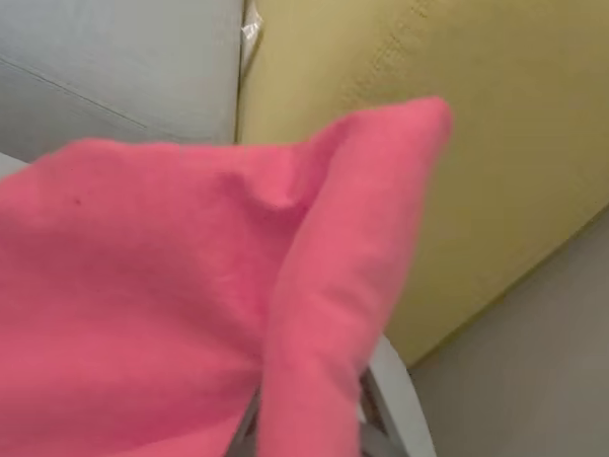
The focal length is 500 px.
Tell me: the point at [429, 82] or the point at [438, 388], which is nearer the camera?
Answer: the point at [429, 82]
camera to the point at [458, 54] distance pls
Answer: approx. 15.7 inches
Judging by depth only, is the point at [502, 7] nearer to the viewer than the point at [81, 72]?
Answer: yes
